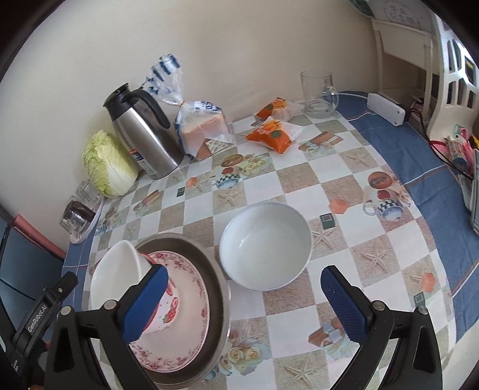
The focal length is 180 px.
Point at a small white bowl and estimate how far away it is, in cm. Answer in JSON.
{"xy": [265, 244], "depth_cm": 24.9}
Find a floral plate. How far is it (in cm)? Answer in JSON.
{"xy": [168, 349], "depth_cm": 18.7}
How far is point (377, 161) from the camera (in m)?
0.274
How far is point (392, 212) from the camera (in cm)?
21.7
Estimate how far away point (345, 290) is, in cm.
7.5
